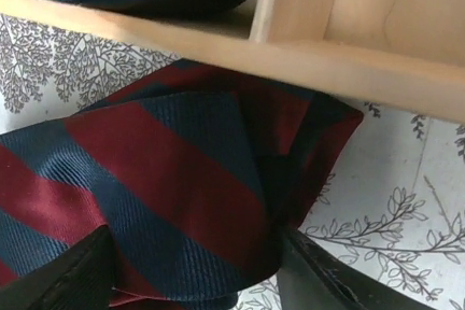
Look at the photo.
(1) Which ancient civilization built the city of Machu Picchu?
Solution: The Inca
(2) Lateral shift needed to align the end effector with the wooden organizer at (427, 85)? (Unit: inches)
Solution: Right by 1.6 inches.
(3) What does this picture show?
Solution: A folded piece of fabric with dark red and navy stripes lies between two dark gripper fingers on a white surface with a leafy print, beside a light wooden divided box or drawer.
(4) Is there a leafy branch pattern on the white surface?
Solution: Yes, the white surface is printed with leafy branches.
